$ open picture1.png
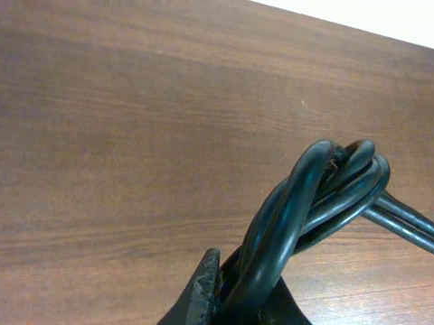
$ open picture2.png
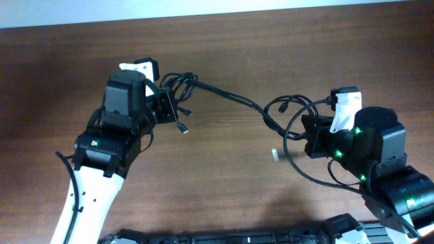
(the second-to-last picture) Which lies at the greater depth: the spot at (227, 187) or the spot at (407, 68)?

The spot at (407, 68).

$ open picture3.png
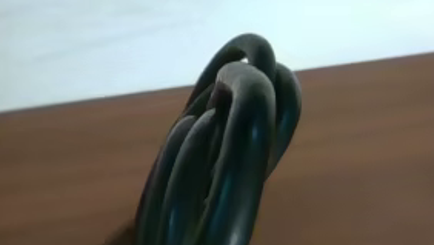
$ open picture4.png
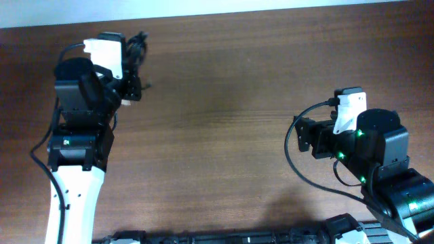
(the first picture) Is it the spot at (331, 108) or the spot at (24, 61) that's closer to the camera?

The spot at (24, 61).

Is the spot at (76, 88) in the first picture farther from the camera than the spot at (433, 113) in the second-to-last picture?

No.

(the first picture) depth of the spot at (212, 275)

7.5 cm.

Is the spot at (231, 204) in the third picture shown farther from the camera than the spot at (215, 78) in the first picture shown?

No.

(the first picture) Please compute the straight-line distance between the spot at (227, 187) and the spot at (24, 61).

29.1 cm.

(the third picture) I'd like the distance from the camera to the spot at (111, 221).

47.3 cm.

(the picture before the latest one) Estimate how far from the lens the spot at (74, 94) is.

56.1 cm.

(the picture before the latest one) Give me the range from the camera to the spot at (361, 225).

50.1 cm.

